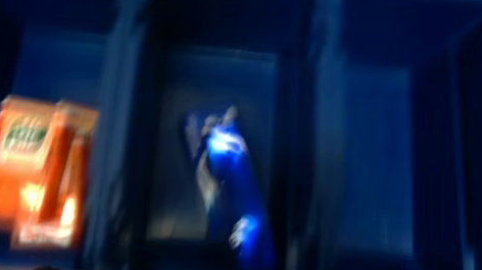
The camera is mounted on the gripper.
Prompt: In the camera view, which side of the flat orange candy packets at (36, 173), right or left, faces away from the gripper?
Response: Left.

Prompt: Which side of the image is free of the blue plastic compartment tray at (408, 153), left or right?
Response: Left.

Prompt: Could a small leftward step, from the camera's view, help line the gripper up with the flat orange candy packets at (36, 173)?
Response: Yes.

